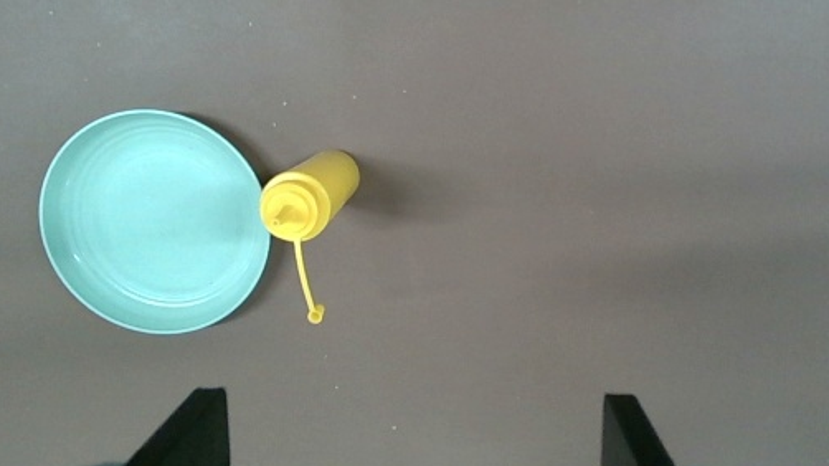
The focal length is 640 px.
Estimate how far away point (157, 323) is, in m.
0.566
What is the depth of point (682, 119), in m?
0.552
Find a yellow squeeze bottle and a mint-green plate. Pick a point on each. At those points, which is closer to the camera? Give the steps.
Yellow squeeze bottle: at (303, 197), depth ~ 41.6 cm
Mint-green plate: at (156, 238), depth ~ 56.7 cm
Comparison: 41.6 < 56.7
Closer to the camera: yellow squeeze bottle
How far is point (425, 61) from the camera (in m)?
0.544
